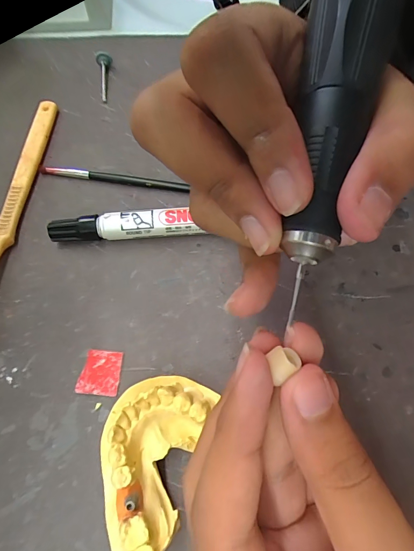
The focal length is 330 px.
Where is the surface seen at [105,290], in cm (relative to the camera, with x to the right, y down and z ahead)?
(-5.4, 0.8, 17.9)

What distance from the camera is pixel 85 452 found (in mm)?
148

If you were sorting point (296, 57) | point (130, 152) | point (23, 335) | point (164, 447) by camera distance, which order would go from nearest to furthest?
point (296, 57) → point (164, 447) → point (23, 335) → point (130, 152)

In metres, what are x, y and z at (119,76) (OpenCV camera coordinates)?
(-0.064, -0.146, 0.245)

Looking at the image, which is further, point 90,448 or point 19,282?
point 19,282

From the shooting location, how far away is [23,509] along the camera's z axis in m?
0.140

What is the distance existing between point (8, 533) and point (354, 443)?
5.66 inches

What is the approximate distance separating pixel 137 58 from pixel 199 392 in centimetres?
25.1

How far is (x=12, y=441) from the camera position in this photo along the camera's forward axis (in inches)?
5.91

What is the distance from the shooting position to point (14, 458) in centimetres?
14.7

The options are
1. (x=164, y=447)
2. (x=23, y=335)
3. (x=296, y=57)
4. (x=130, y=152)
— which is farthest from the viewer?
(x=130, y=152)

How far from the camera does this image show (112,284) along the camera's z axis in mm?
180

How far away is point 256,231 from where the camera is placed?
9.1cm

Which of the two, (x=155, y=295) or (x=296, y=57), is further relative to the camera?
(x=155, y=295)

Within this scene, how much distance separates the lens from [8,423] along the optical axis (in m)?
0.153

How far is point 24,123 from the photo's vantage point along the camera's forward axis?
0.232 metres

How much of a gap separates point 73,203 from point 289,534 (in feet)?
0.622

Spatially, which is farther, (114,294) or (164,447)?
(114,294)

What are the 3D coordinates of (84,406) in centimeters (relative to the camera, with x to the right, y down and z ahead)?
(-5.7, 6.1, 15.6)

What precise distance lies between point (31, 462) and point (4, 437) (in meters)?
0.017

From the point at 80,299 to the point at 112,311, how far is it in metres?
0.019

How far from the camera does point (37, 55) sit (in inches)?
10.03

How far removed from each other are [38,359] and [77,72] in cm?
21.0
